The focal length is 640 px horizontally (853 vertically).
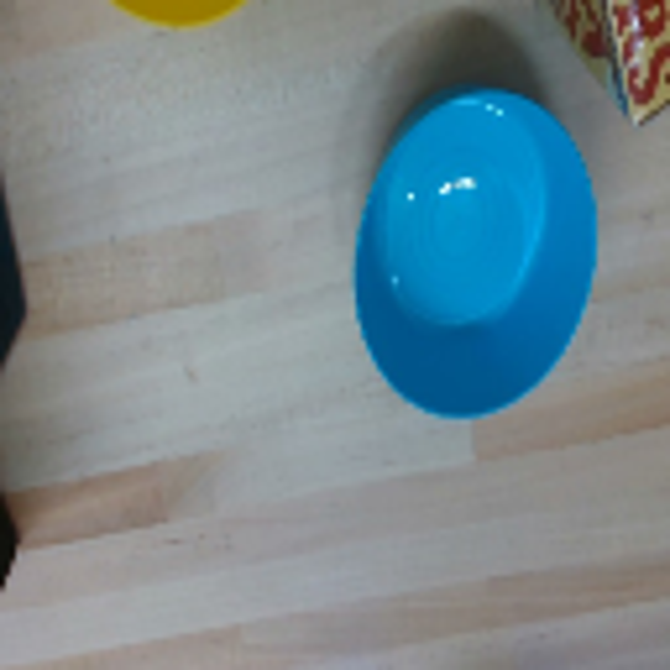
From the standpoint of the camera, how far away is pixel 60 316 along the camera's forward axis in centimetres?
36.8

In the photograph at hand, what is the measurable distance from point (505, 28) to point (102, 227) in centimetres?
22.0

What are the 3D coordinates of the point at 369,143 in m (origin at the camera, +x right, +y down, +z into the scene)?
(0.017, -0.073, 0.332)

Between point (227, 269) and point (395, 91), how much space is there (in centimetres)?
11.5

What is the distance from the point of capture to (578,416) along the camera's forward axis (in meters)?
0.394

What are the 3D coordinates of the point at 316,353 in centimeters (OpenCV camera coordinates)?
(-1.1, 0.9, 37.7)

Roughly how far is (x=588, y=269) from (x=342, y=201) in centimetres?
12.7

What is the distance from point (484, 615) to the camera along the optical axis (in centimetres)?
45.3

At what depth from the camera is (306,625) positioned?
0.456 m

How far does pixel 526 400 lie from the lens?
390mm

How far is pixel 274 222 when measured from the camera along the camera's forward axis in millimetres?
348

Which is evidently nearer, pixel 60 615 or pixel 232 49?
pixel 232 49

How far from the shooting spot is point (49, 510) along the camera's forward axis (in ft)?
1.374

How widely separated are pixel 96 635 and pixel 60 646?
29 mm

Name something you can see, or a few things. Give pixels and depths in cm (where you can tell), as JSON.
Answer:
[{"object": "yellow bowl", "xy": [180, 7]}, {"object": "blue bowl", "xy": [478, 248], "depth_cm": 35.4}]

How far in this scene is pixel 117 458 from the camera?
40.4 centimetres

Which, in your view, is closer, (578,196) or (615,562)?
(578,196)
